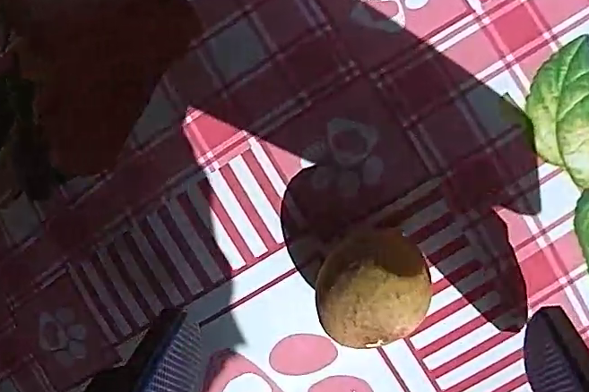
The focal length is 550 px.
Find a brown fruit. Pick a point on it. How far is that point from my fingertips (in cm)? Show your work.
Where the fingertips would meet: at (365, 326), depth ~ 12.9 cm
Brown fruit: at (371, 289), depth ~ 12.1 cm
Forward = object depth - fingertip depth = 12.1 - 12.9 = -0.8 cm
Right of the fingertips ~ 0.1 cm
Down from the fingertips ~ -1.1 cm
Distance = sqrt(forward**2 + right**2 + down**2) = sqrt((-0.8)**2 + 0.1**2 + (-1.1)**2) = 1.4 cm
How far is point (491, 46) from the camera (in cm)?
13.6
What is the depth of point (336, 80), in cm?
14.0
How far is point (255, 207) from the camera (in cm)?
14.4
